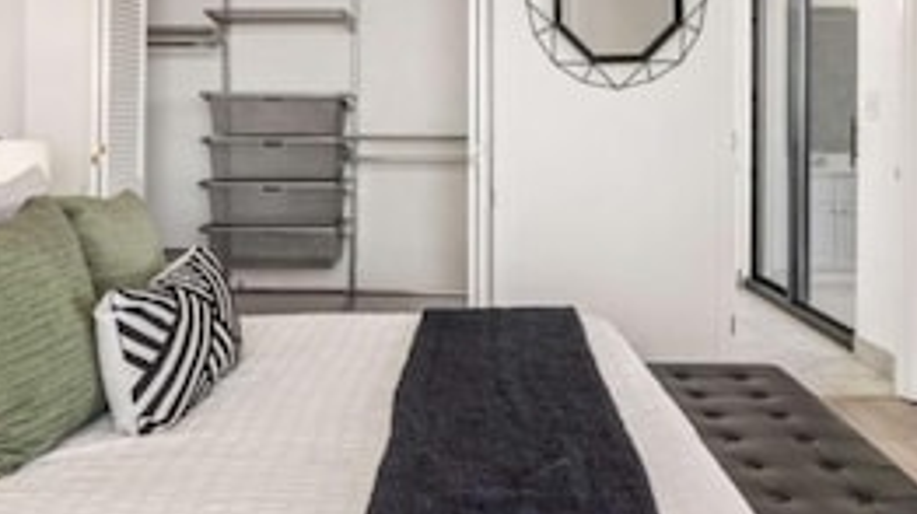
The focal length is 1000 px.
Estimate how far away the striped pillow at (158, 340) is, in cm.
184.0
